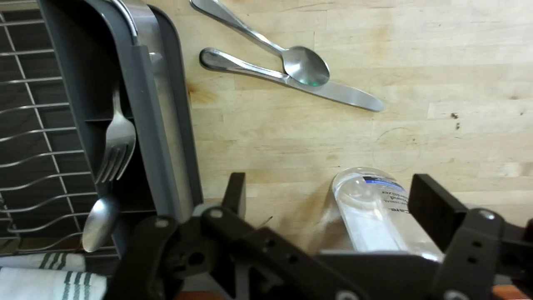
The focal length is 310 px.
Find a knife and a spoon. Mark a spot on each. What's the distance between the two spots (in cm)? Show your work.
Knife: pixel (217, 61), depth ~ 39.0 cm
Spoon: pixel (100, 222), depth ~ 28.3 cm
Offset across the image ~ 20.2 cm
Depth offset = 39.0 - 28.3 = 10.7 cm
Distance = sqrt(offset across the image**2 + depth offset**2) = sqrt(20.2**2 + 10.7**2) = 22.9 cm
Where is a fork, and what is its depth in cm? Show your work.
Pixel: (121, 136)
Opposite edges: (106, 132), (135, 138)
Size in pixels = sqrt((135 - 106)**2 + (138 - 132)**2) = 30 px
Actual size ~ 2.6 cm
Distance from the camera = focal length * actual size / size in pixels = 310 * 2.6 / 30 = 26.9 cm
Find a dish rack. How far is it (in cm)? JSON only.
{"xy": [56, 113], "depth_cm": 37.6}
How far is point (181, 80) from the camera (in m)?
0.357
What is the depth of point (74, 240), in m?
0.435
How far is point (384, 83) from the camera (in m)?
0.402
